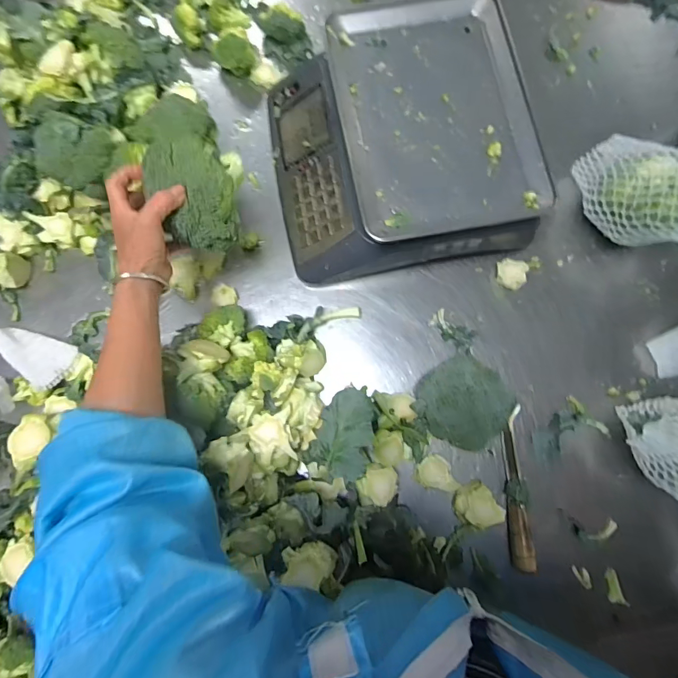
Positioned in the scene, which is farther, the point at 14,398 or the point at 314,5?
the point at 314,5

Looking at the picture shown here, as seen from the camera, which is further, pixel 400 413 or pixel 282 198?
pixel 282 198

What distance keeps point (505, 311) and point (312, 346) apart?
28.2cm

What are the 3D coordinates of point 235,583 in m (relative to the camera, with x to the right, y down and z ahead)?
(-0.066, 0.155, 0.268)

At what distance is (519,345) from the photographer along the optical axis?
59.8cm

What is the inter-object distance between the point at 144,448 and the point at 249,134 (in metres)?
0.507

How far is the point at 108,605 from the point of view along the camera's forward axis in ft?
0.755

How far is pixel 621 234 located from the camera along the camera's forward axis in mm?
560

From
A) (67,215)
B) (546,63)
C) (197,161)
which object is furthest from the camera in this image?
(546,63)

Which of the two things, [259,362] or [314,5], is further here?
[314,5]

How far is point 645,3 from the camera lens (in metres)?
0.685

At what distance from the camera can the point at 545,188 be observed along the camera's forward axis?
509mm

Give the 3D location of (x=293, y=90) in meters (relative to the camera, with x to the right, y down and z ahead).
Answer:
(-0.065, -0.356, 0.609)

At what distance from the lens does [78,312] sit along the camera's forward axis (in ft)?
2.061

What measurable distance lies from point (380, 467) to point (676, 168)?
519 millimetres

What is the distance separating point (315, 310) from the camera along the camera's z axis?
0.603 m

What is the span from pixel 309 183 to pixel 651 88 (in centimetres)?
55.6

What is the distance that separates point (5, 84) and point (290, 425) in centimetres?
59.1

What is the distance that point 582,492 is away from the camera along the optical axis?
21.98 inches

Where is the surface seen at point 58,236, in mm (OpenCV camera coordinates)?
(-399, -145, 603)

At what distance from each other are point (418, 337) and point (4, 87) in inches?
25.56

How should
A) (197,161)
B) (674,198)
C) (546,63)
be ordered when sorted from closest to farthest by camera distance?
(197,161)
(674,198)
(546,63)

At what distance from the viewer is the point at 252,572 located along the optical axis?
45.4 centimetres
